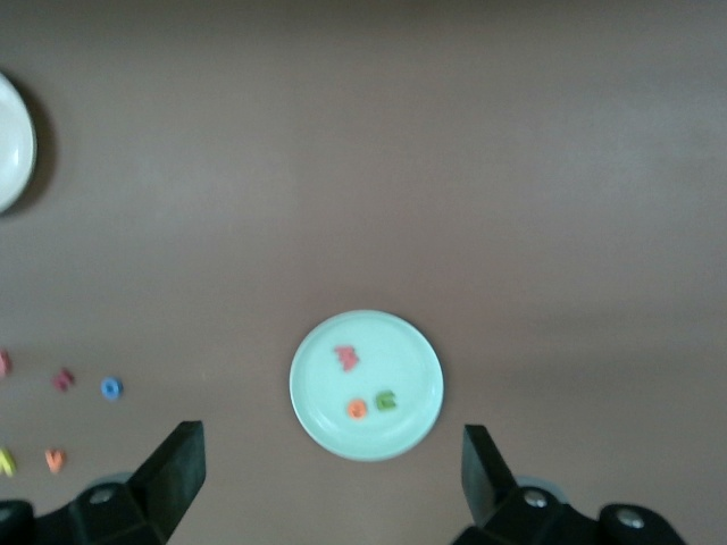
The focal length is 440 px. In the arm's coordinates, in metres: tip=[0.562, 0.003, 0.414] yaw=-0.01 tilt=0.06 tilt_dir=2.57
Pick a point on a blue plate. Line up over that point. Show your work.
Blue plate: at (367, 383)
Going straight down, the gripper lands at: (371, 293)
Error right in the image ≈ -0.007 m
Error up in the image ≈ -0.121 m
Image right, in the arm's axes = (cos(yaw), sin(yaw)) = (cos(-0.01), sin(-0.01)) = (1.000, -0.010)
Image up, in the arm's axes = (-sin(yaw), cos(yaw)) = (0.010, 1.000)
Move = error right × image right + error up × image up = -0.007 × (1.000, -0.010) + (-0.121) × (0.010, 1.000) = (-0.008, -0.121) m
Target = tip + move = (0.562, 0.003) + (-0.008, -0.121) = (0.554, -0.118) m
Length of the move = √((-0.008)² + (-0.121)²) = 0.121 m
Lined up before moving (within 0.02 m)? 0.121 ≥ 0.02, so no
